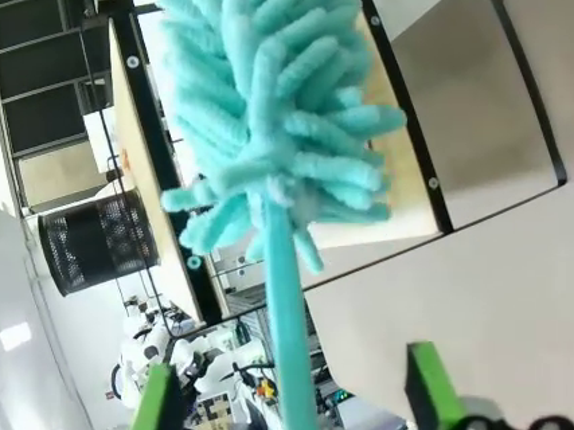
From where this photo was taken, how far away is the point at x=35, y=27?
403.6 cm.
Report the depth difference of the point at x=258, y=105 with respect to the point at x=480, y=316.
-53.5 cm.
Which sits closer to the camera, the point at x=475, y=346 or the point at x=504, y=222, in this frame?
The point at x=504, y=222.
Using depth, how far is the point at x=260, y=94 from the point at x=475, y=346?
68.2 cm.
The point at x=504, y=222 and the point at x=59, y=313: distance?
479.4 cm.
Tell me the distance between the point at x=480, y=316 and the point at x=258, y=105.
63.4 cm.
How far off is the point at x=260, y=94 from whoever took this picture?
13.2 cm.
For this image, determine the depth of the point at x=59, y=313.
450.5 cm.
